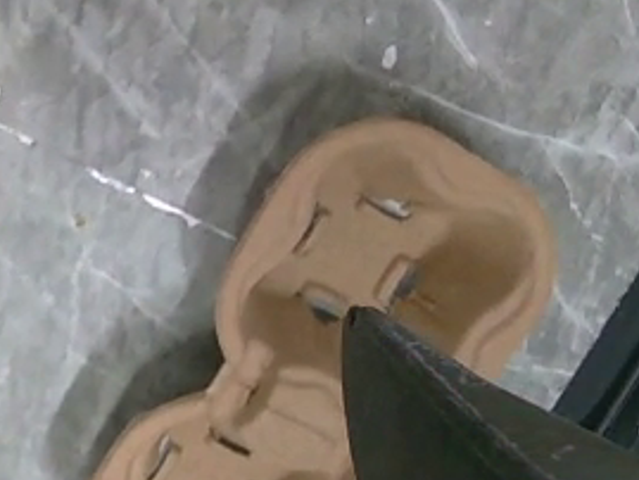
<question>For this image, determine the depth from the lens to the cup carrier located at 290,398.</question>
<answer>Looks like 32.1 cm.</answer>
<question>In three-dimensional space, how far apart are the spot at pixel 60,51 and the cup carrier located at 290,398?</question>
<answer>About 14.3 cm apart.</answer>
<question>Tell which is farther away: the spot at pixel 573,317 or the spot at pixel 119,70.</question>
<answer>The spot at pixel 573,317, by depth.</answer>
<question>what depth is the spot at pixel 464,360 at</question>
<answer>Its depth is about 33.7 cm.</answer>
